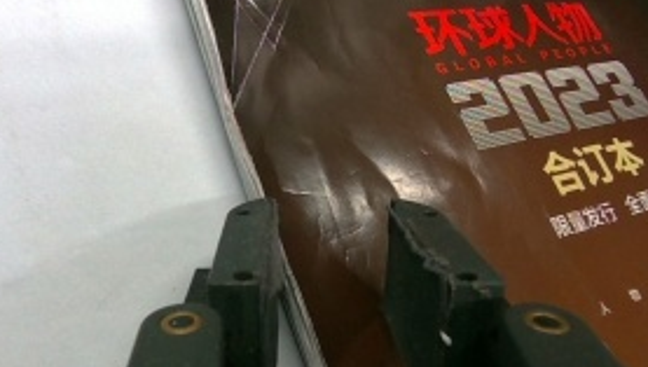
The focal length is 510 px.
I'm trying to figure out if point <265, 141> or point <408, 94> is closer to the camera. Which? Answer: point <265, 141>
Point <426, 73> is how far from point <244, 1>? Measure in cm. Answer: 5.4 cm
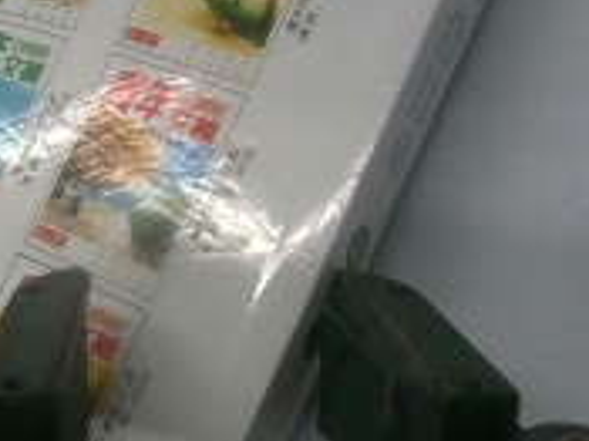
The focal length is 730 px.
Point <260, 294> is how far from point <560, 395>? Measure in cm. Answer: 4.9 cm
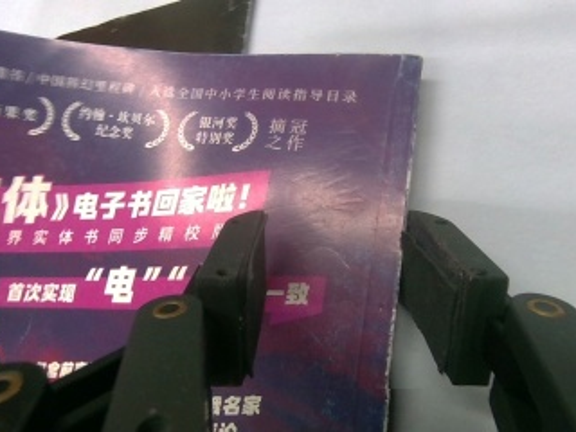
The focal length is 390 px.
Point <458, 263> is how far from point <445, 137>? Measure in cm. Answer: 6.1 cm
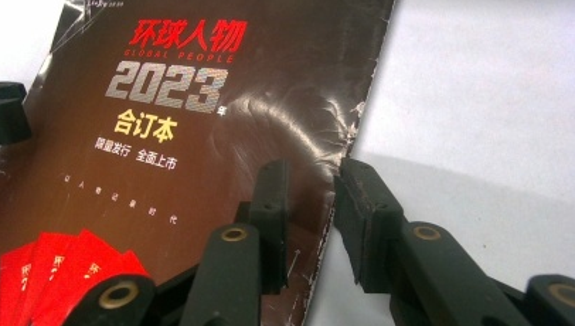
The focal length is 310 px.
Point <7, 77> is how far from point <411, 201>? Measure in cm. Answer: 29.1 cm
